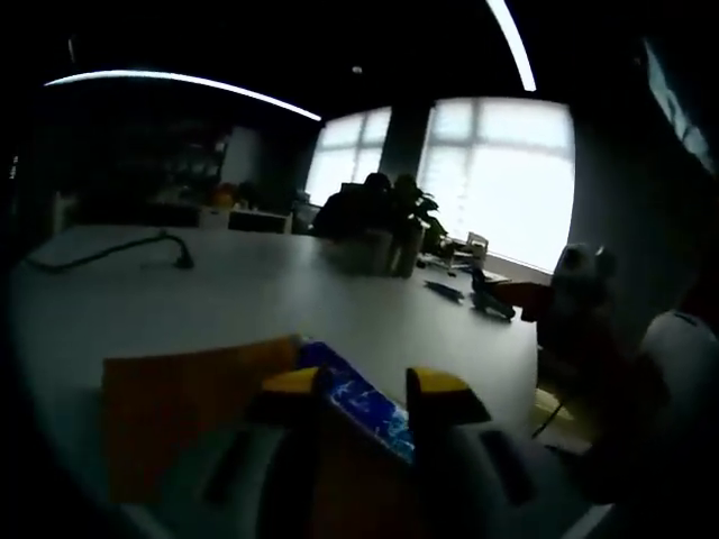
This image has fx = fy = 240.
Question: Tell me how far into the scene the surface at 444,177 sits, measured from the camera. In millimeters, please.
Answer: 2676

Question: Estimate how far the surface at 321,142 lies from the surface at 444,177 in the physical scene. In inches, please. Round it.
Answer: 119

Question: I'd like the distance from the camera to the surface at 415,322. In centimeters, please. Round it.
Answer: 42

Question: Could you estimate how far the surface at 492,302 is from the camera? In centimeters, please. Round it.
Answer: 59

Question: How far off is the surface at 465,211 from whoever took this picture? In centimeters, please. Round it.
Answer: 251

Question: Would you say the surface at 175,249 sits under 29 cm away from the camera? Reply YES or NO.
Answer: NO

